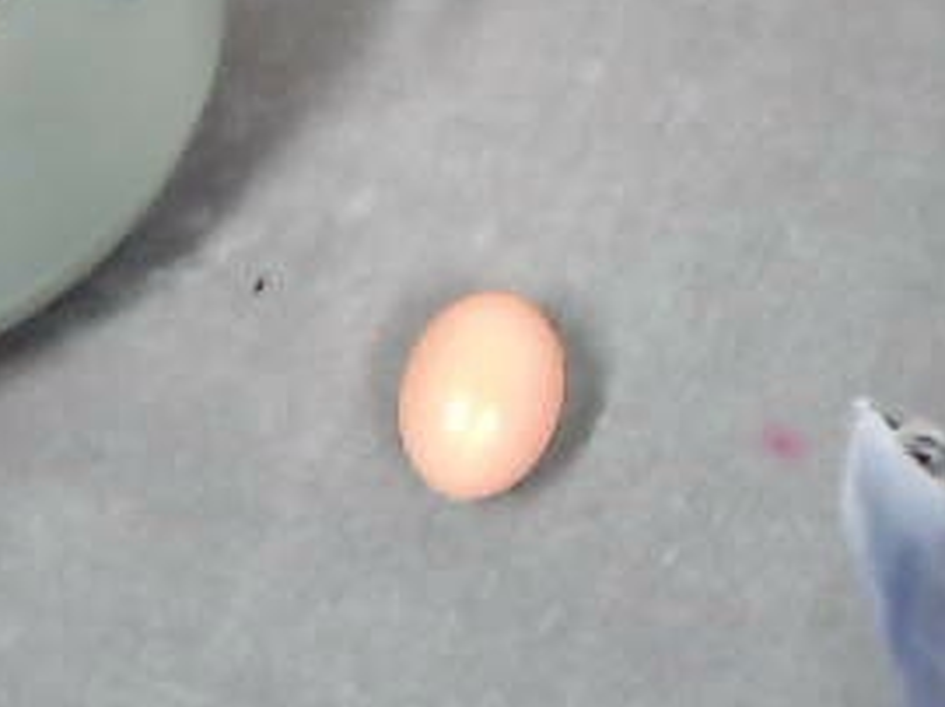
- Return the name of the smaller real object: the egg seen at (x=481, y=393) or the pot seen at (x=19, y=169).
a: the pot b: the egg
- b
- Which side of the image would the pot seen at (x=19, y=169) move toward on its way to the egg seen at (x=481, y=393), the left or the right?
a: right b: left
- a
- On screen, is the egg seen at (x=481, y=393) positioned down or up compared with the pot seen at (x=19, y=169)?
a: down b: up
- a
